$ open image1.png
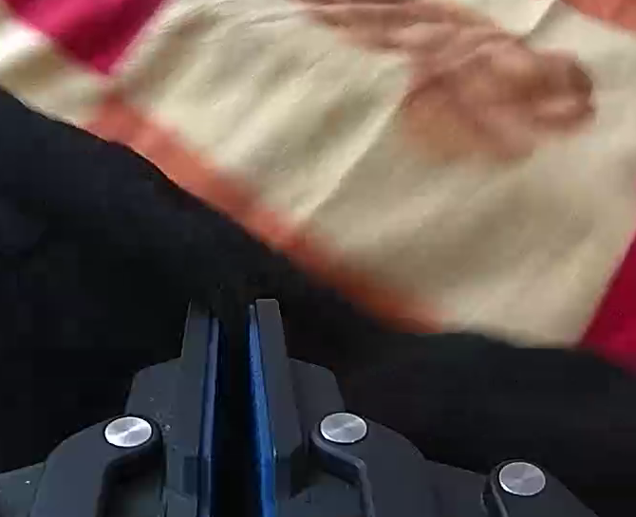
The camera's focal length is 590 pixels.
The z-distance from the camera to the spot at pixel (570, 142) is 22.4 centimetres.
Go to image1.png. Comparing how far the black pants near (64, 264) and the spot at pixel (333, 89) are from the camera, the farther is the spot at pixel (333, 89).
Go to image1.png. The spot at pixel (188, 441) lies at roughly 7.7 centimetres from the camera.
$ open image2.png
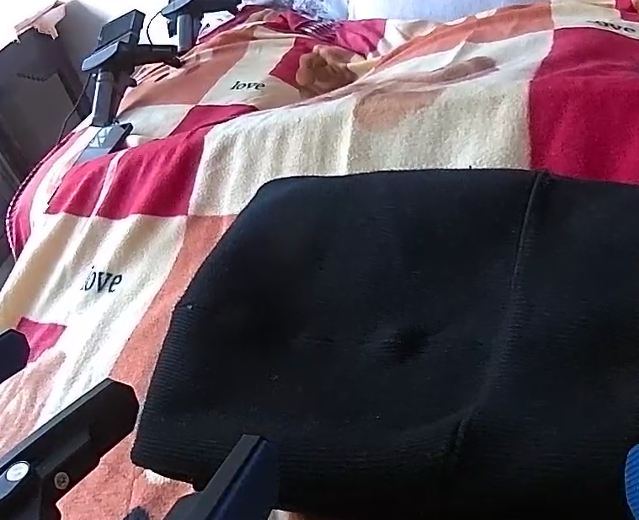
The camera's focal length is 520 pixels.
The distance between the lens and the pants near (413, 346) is 17.8 centimetres.
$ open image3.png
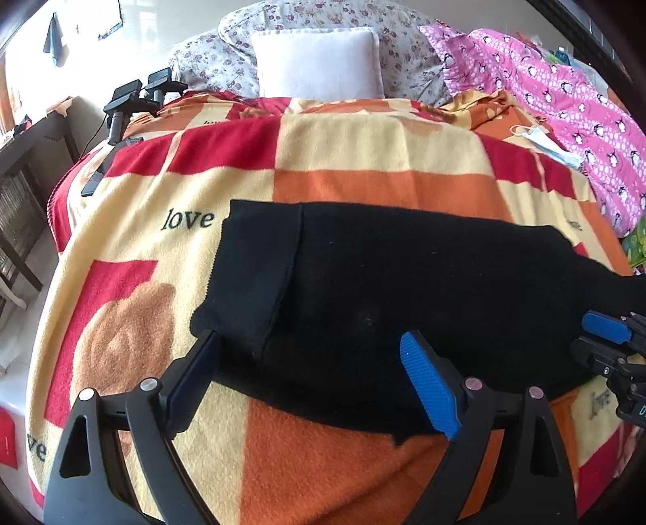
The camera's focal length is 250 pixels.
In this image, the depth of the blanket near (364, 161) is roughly 22.4 centimetres.
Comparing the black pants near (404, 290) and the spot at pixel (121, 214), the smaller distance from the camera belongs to the black pants near (404, 290).
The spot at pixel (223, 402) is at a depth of 11.2 centimetres.
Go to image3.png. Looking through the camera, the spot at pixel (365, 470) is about 8.8 centimetres away.
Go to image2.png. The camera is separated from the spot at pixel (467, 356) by 16.4 centimetres.
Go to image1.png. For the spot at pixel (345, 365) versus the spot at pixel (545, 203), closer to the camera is the spot at pixel (345, 365).
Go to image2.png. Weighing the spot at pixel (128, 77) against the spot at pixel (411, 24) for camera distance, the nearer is the spot at pixel (411, 24).
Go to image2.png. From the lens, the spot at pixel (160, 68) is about 91.8 centimetres away.
